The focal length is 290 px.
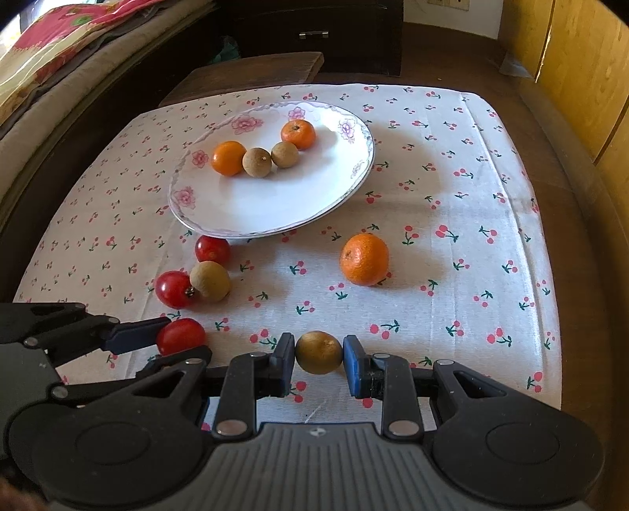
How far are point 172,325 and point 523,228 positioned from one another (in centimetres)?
28.3

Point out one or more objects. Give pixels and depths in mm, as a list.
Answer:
- brown longan (318, 352): 131 mm
- dark cabinet (314, 35): 709 mm

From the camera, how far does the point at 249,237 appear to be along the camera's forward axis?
192 mm

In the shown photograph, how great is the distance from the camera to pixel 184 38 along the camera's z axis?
527mm

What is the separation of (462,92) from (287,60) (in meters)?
0.307

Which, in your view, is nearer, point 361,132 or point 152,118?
point 361,132

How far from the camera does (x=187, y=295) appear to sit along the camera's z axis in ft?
0.648

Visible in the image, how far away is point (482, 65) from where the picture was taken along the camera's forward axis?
85.7cm

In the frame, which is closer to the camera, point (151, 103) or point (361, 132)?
point (361, 132)

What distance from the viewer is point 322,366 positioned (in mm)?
132

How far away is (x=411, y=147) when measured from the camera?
26.7cm

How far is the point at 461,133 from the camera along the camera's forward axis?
10.63 inches

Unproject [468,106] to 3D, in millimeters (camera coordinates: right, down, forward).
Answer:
(195, -215, 295)

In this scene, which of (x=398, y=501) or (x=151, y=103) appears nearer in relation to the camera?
(x=398, y=501)

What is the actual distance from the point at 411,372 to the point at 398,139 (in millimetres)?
261

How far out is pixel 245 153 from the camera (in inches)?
9.75

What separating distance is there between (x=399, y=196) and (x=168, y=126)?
361 millimetres

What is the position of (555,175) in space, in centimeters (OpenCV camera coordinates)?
(64.5, -26.3, 56.4)
